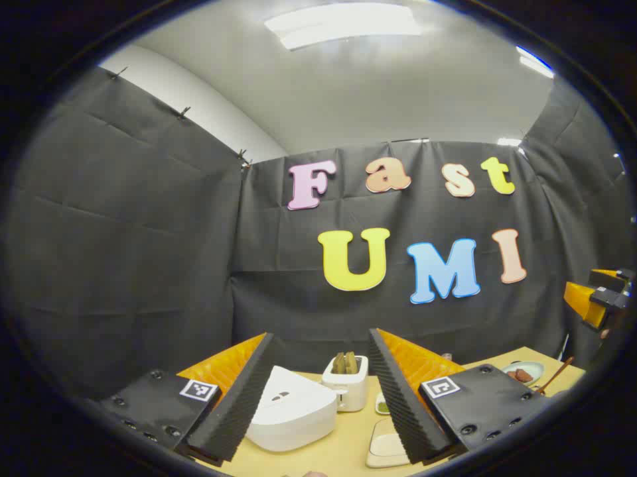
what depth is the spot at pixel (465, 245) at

83.8 cm

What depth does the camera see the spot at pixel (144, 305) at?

62.7 cm

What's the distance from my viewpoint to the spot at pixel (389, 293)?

88.9 cm

